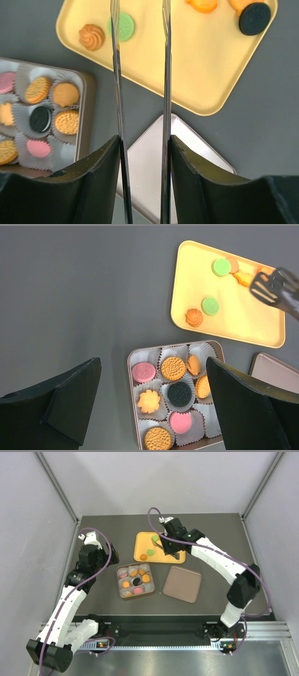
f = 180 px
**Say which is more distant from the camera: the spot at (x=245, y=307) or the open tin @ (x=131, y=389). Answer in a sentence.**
Of the spot at (x=245, y=307) and the open tin @ (x=131, y=389), the one farther from the camera is the spot at (x=245, y=307).

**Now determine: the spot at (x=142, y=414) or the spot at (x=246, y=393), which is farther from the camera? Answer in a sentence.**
Measured from the camera, the farther of the spot at (x=142, y=414) and the spot at (x=246, y=393) is the spot at (x=142, y=414).

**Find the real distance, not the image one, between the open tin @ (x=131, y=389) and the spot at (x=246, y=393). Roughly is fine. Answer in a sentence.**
The vector from the open tin @ (x=131, y=389) to the spot at (x=246, y=393) has a length of 26 cm.

